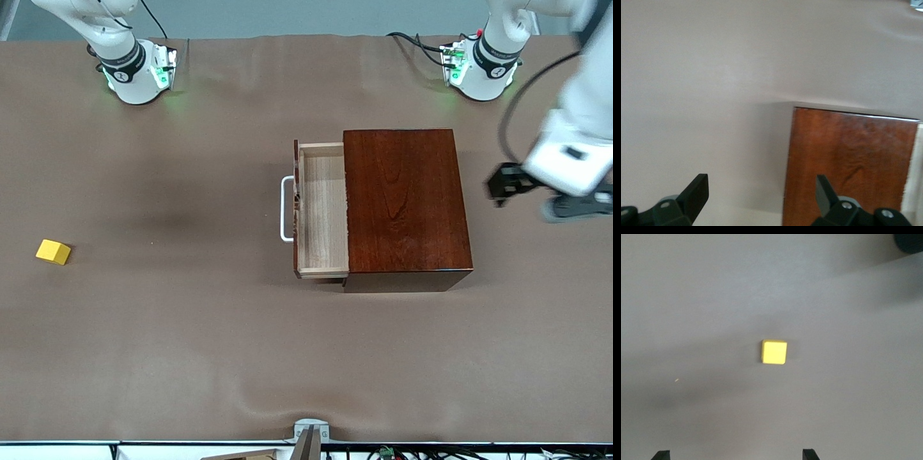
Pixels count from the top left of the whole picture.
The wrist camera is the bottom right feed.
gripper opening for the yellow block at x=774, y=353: 5.9 centimeters
